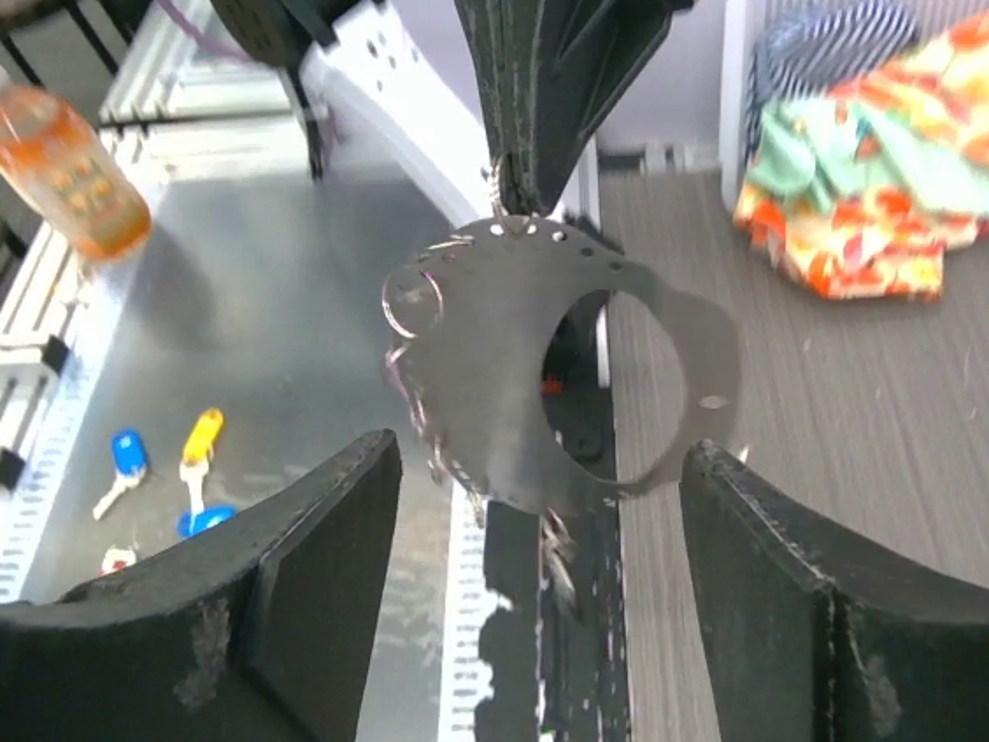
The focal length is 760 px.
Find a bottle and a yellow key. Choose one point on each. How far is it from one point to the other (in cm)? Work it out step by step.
Bottle: at (48, 155), depth: about 64.9 cm
Yellow key: at (207, 427), depth: about 64.0 cm
Gap across the image: about 27.4 cm
Depth gap = 64.9 - 64.0 = 0.9 cm
Straight-line distance = sqrt(gap across the image^2 + depth gap^2) = sqrt(27.4^2 + 0.9^2) = 27.4 cm
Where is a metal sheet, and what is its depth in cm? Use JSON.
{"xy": [253, 334], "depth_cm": 69.9}
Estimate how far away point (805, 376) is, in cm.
63.0
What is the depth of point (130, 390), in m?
0.675
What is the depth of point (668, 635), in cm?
52.8
